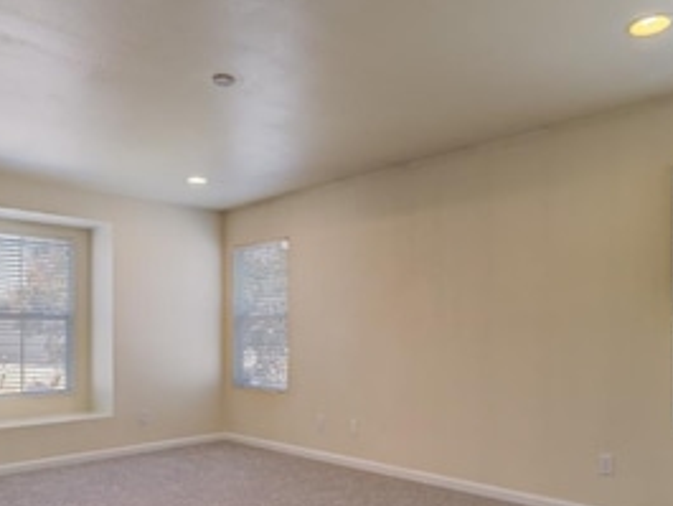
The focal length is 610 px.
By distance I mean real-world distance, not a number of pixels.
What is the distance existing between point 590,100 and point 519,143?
0.67 meters

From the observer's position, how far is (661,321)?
3.51m

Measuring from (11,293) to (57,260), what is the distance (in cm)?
54

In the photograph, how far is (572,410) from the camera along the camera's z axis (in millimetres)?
3790

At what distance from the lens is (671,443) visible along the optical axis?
3389mm

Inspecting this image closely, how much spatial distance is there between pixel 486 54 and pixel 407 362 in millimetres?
2506

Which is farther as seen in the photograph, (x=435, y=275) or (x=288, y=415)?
(x=288, y=415)

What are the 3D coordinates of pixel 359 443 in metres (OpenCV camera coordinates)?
(0.19, 1.68, 5.06)

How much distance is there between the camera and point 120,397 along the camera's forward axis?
5622 mm

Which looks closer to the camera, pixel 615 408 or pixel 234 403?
pixel 615 408

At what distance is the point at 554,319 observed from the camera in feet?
13.0

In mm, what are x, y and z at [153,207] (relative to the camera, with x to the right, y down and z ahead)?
(-1834, -399, 6132)

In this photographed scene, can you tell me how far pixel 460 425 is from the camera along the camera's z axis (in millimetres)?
4361

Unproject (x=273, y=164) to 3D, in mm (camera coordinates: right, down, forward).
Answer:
(-511, -654, 4933)

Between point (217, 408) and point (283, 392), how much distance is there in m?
1.03

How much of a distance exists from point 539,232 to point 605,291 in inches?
23.3

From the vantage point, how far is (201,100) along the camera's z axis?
11.7 ft

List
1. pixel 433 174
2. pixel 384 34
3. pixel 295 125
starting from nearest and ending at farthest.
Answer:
pixel 384 34
pixel 295 125
pixel 433 174

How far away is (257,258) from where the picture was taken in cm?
633

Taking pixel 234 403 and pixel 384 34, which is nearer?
pixel 384 34

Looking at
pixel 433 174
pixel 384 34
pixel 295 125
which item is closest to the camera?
pixel 384 34

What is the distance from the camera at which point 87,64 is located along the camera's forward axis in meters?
3.09

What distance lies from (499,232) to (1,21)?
3.15 meters
